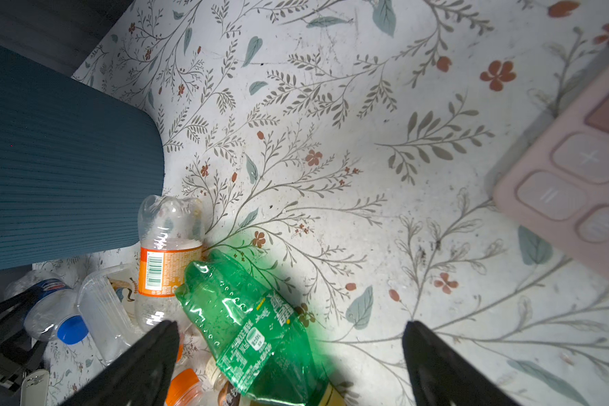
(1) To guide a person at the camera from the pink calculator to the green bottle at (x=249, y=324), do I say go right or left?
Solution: left
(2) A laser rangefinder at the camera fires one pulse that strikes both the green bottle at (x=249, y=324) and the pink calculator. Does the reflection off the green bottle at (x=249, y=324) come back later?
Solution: yes
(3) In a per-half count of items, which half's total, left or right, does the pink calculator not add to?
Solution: left
